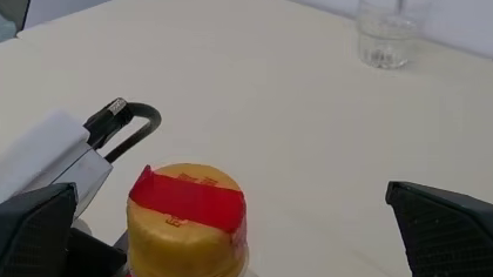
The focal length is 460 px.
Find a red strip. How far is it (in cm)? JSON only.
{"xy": [213, 205], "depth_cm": 10.7}
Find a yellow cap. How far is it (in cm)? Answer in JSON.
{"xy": [184, 261], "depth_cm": 10.1}
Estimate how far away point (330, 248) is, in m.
0.382
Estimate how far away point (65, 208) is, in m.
0.095
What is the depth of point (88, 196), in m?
0.158
